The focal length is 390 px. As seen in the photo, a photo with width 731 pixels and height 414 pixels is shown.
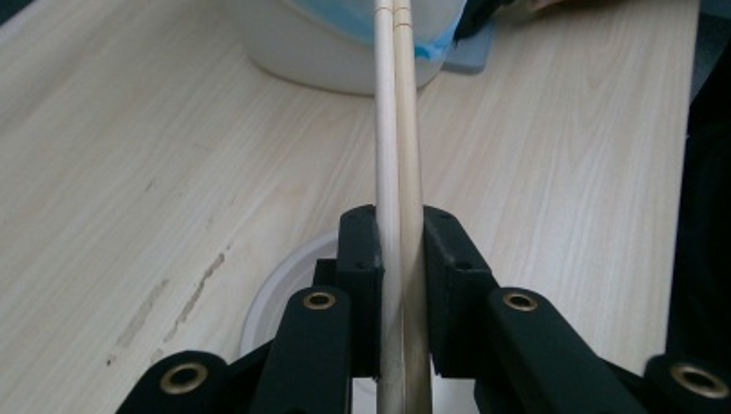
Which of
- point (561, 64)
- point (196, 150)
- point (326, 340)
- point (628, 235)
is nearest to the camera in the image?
point (326, 340)

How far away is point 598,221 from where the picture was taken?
0.848 ft

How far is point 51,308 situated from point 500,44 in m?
0.389

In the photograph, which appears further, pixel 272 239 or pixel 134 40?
pixel 134 40

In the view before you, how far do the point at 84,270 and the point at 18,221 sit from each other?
0.072m

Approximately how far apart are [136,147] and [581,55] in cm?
37.0

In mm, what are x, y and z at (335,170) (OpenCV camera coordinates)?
(-22, -26, 283)

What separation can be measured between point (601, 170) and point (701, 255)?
0.122 meters

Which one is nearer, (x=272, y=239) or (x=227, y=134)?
(x=272, y=239)

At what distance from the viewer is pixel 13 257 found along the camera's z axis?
25.7 cm

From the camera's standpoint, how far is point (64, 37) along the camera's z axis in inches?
14.45

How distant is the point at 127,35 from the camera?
36.6 centimetres

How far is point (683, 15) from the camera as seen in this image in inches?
13.81

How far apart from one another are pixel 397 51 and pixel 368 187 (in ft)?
0.508

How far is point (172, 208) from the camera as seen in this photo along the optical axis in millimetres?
272

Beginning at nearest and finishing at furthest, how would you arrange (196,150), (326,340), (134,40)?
(326,340) < (196,150) < (134,40)

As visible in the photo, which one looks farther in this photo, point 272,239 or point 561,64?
point 561,64

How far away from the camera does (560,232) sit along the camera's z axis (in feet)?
0.838

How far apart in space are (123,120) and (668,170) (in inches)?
16.24

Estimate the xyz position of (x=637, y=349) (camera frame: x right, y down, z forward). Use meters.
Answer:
(0.152, 0.080, 0.219)

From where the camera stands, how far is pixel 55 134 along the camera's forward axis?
1.013 feet

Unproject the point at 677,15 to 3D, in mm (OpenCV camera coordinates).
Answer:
(276, -170, 351)

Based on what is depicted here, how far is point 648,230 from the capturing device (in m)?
0.254
